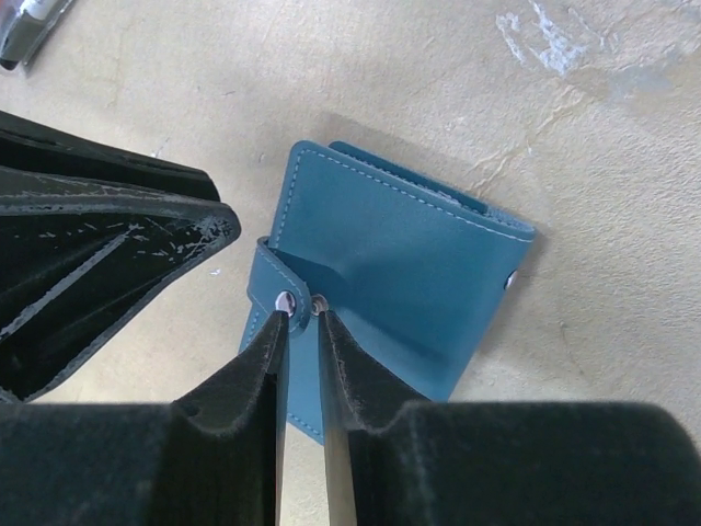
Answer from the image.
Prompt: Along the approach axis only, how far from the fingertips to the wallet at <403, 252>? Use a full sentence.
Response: The approach depth from the fingertips to the wallet at <403, 252> is about 1.5 centimetres.

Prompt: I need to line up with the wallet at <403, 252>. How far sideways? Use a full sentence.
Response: To line the gripper up with the wallet at <403, 252>, it needs to move 3.1 centimetres to the right.

